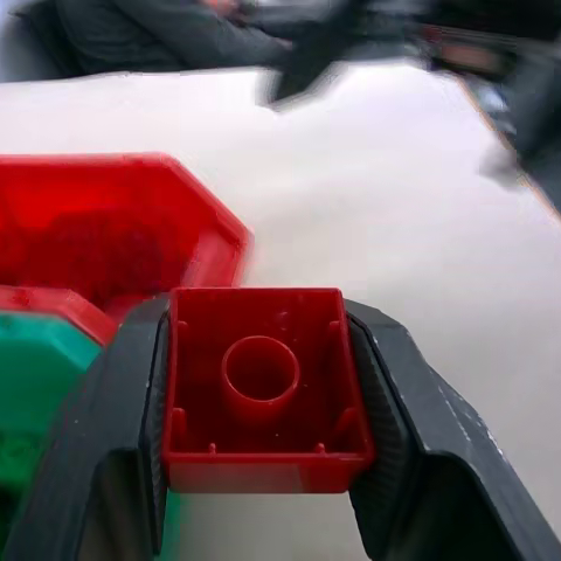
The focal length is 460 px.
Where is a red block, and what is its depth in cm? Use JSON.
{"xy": [265, 414], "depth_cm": 7.8}
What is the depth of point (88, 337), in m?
0.148
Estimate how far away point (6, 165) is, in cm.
25.9
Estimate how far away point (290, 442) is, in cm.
8.0
